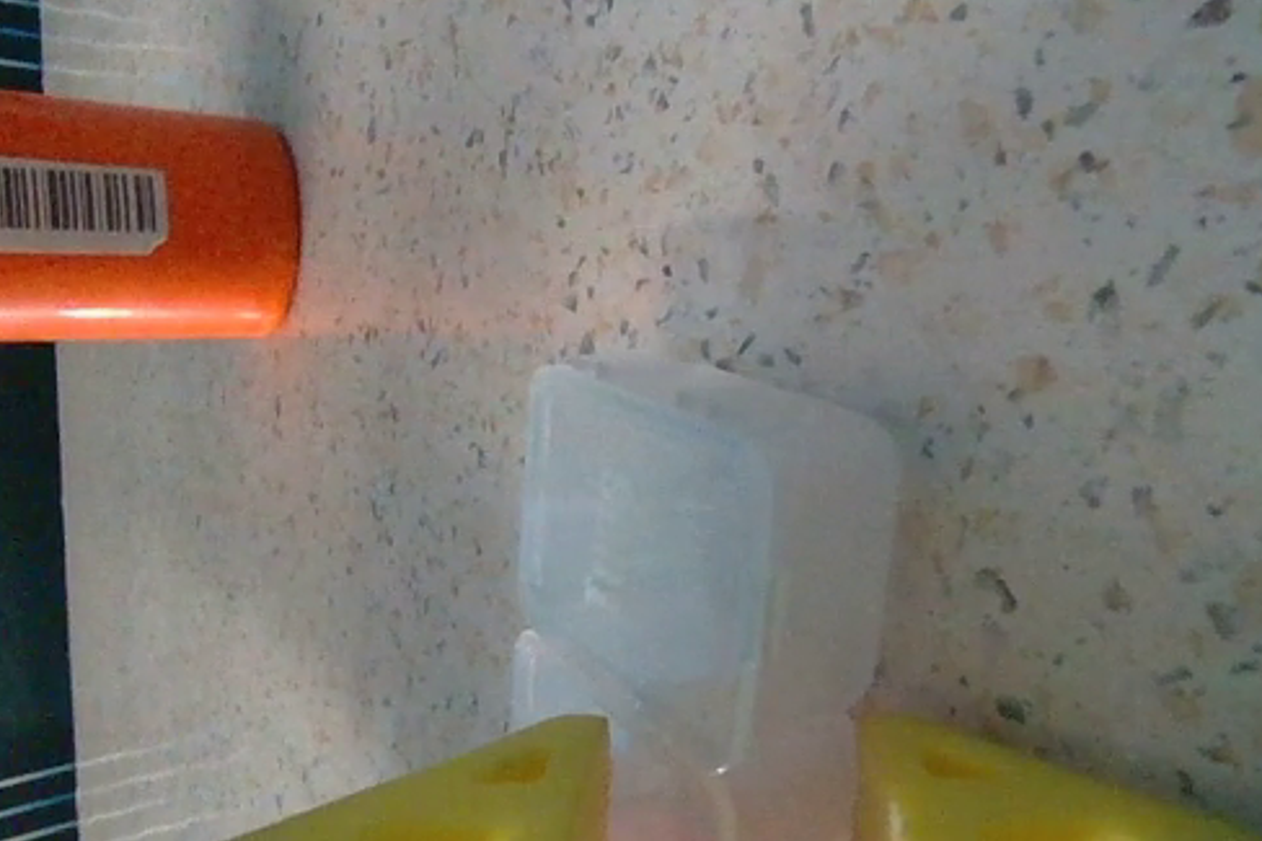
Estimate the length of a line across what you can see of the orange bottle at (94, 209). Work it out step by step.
True span ≈ 4.8 cm
Opposite edges: (94, 104), (94, 337)
Apparent span = 337 − 104 = 233 px
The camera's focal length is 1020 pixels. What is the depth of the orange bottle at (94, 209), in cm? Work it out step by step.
Depth = focal length × true span / apparent span = 1020 × 4.8 / 233 = 21.0 cm
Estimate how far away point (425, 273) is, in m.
0.179
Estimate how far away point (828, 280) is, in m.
0.104
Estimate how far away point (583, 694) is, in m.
0.104
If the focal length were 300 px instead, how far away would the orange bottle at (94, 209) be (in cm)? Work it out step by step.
Depth = focal length × true span / apparent span = 300 × 4.8 / 233 = 6.2 cm
